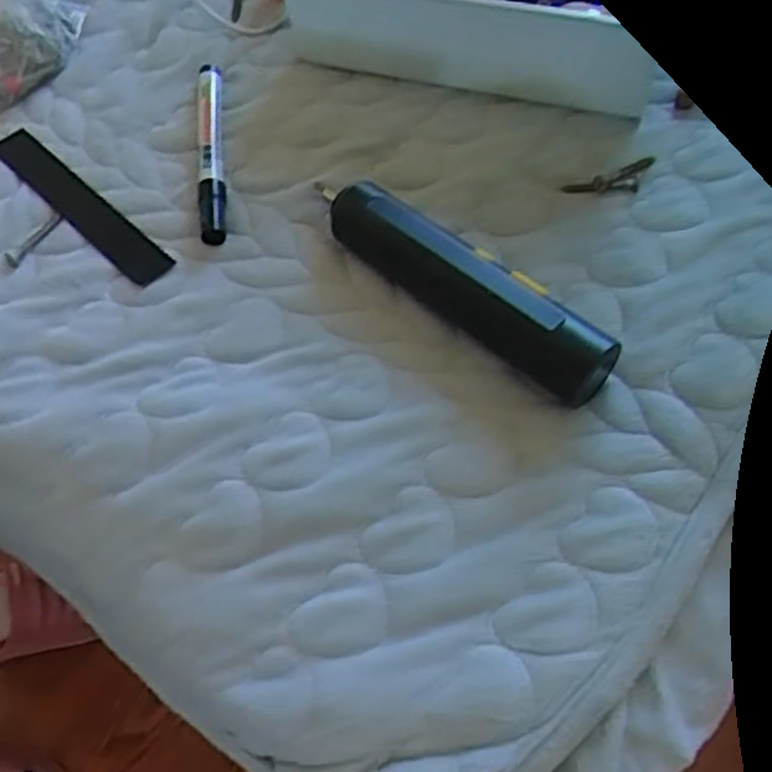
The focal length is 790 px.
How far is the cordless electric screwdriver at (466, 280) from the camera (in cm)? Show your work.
Edges: (317, 183), (604, 384)
Actual span across the view ≈ 17.1 cm
Apparent span = sqrt((604 - 317)^2 + (384 - 183)^2) = 350 px
Distance = focal length * actual span / apparent span = 790 * 17.1 / 350 = 38.6 cm
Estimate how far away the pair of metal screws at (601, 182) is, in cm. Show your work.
Edges: (560, 190), (655, 158)
Actual span across the view ≈ 5.4 cm
Apparent span = sqrt((655 - 560)^2 + (190 - 158)^2) = 100 px
Distance = focal length * actual span / apparent span = 790 * 5.4 / 100 = 42.7 cm
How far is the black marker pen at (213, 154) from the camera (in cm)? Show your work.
Edges: (212, 65), (211, 245)
Actual span across the view ≈ 10.5 cm
Apparent span = sqrt((212 - 211)^2 + (245 - 65)^2) = 180 px
Distance = focal length * actual span / apparent span = 790 * 10.5 / 180 = 46.1 cm
